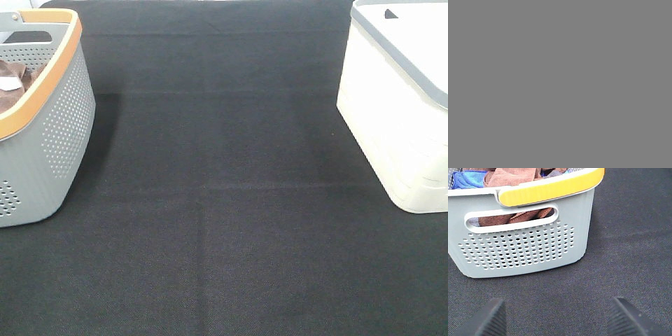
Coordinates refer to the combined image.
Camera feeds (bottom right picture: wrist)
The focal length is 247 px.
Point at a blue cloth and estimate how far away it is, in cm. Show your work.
Pixel: (467, 178)
Opposite edges: (452, 179), (483, 179)
Size in the image = 483 - 452 = 31 px
Actual size ≈ 6.5 cm
Depth = focal length * actual size / size in the image = 247 * 6.5 / 31 = 51.8 cm
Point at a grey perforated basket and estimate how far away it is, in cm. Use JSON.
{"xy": [522, 248], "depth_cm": 37.4}
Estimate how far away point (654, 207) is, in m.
0.53
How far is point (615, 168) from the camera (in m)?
0.64
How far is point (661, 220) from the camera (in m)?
0.51
